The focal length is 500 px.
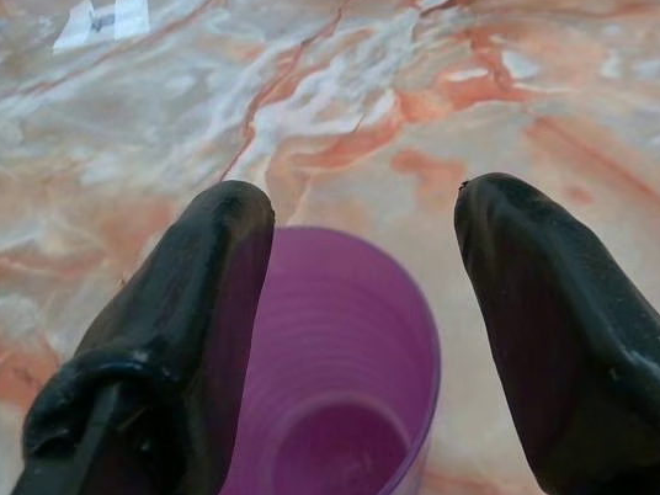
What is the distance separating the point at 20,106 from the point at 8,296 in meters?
0.23

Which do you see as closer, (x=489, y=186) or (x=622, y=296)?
(x=622, y=296)

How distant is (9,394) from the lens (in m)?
0.21

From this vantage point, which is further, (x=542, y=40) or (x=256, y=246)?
(x=542, y=40)

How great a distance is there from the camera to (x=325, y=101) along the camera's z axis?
31.8 cm

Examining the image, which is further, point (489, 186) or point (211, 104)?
point (211, 104)

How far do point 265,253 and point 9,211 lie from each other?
28.1 cm

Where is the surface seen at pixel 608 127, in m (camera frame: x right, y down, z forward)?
(0.141, -0.061, 0.245)

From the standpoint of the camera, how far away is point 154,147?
326 mm

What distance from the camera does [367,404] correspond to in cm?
16.9

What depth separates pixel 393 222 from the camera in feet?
0.75

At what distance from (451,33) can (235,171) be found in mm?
186

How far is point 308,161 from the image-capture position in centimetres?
27.7

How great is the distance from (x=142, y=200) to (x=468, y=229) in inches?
9.30

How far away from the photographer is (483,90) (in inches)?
11.39

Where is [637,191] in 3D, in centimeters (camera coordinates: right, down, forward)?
(13.5, -2.5, 21.3)

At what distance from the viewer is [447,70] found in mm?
312
